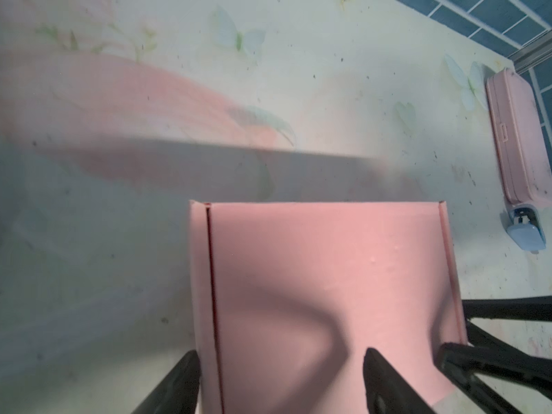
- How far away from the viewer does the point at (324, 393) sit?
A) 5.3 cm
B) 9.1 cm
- B)
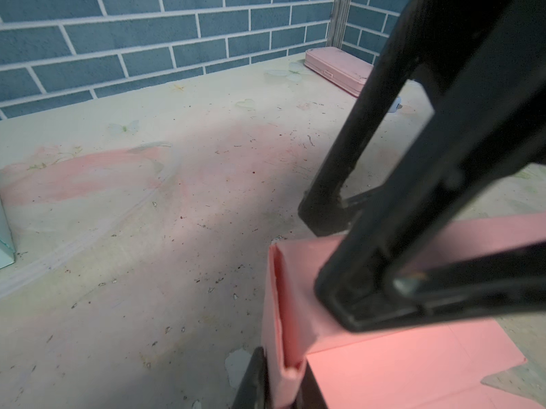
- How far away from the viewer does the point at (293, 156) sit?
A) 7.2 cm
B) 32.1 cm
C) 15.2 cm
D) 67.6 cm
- B)
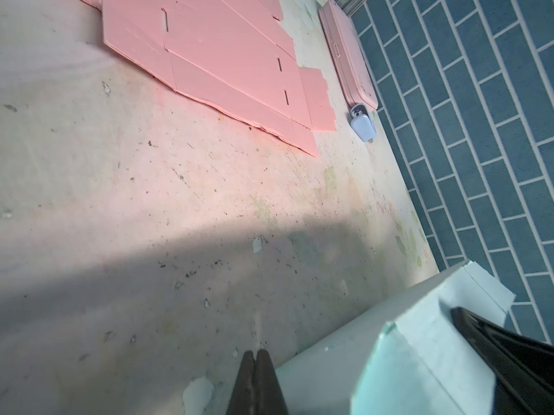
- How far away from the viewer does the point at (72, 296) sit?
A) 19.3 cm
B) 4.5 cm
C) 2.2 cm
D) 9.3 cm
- D)
